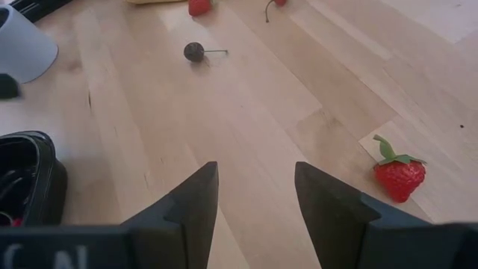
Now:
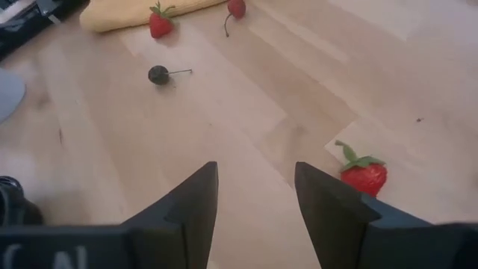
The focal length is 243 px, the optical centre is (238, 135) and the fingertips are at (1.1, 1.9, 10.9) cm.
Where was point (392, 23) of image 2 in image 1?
[442, 26]
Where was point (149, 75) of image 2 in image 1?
[185, 51]
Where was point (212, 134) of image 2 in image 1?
[243, 116]
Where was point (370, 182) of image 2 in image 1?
[408, 180]
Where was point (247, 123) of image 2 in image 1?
[280, 110]
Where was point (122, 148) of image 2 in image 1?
[151, 120]
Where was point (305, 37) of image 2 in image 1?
[348, 31]
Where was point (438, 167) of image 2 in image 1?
out of view
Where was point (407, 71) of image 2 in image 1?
[453, 76]
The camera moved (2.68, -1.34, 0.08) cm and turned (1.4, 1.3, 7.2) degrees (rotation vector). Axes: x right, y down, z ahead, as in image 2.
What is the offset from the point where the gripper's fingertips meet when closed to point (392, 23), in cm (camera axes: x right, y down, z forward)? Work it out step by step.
In image 1: (442, 26)
Lens distortion: small
Without the rotation = (442, 26) rotated by (-1.4, -1.3, -7.2) degrees = (416, 11)
Parallax in x = 416 - 392 = 24 px
Pixels from centre = 416 - 238 = 178 px
Depth = (focal length * move right - pixels from centre * move ahead) / parallax = (243 * 2.68 - 178 * 0.08) / 24 = (651.24 - 14.24) / 24 = 637 / 24 = 26.5 cm
Right of the camera ~ 17.1 cm
Down from the camera ~ -12.3 cm
Offset = (right, down, depth) - fingertips = (17.1, -12.3, 26.5) - (1.1, 1.9, 10.9) = (16.0, -14.2, 15.6) cm
Would closing now pinch that exact spot? no
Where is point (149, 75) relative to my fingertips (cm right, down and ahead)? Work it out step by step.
In image 1: (185, 51)
Lens distortion: small
Without the rotation = (185, 51) rotated by (-1.4, -1.3, -7.2) degrees = (170, 65)
Parallax in x = 170 - 149 = 21 px
Pixels from centre = 170 - 238 = -68 px
Depth = (focal length * move right - pixels from centre * move ahead) / parallax = (243 * 2.68 - (-68) * 0.08) / 21 = (651.24 - (-5.44)) / 21 = 656.68 / 21 = 31.3 cm
Right of the camera = (x - centre x) * depth / focal length = (149 - 238) * 31.3 / 243 = -11.5 cm
Down from the camera = (y - centre y) * depth / focal length = (75 - 135) * 31.3 / 243 = -7.7 cm
Offset = (right, down, depth) - fingertips = (-11.5, -7.7, 31.3) - (1.1, 1.9, 10.9) = (-12.6, -9.6, 20.4) cm
Would closing now pinch that exact spot? no
